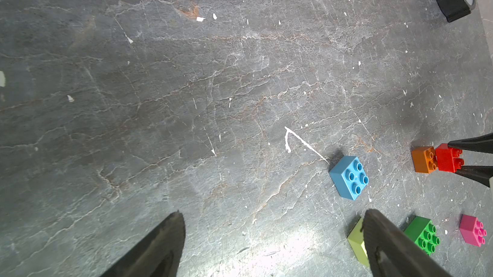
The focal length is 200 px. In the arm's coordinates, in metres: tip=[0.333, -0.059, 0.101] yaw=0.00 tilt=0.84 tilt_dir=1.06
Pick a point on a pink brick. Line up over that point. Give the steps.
Pink brick: at (471, 229)
Spot straight below the gripper: (224, 197)
Offset right in the picture ~ 0.426 m
Offset up in the picture ~ -0.079 m
Picture right, in the arm's axes = (cos(yaw), sin(yaw)) = (cos(0.00), sin(0.00)) = (1.000, 0.000)
Picture up, in the arm's axes = (-sin(yaw), cos(yaw)) = (0.000, 1.000)
Move = offset right * picture right + offset up * picture up = 0.426 * (1.000, 0.000) + (-0.079) * (0.000, 1.000) = (0.426, -0.079) m
Target = tip + move = (0.333, -0.059) + (0.426, -0.079) = (0.759, -0.138) m
Distance to move = sqrt(0.426**2 + (-0.079)**2) = 0.433 m
Lined up before the move (within 0.02 m)? 0.433 >= 0.02, so no
